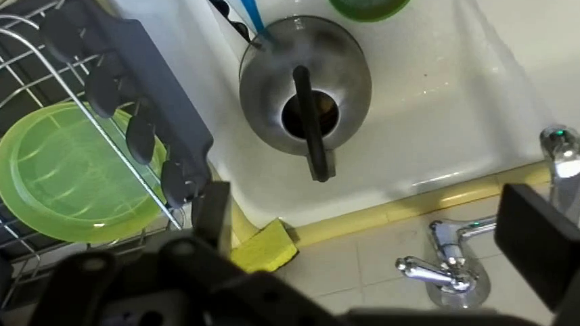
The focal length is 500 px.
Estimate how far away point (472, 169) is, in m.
0.68
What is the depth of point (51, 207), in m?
0.57
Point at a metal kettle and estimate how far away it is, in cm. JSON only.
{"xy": [306, 73], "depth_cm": 59.4}
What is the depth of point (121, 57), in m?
0.54
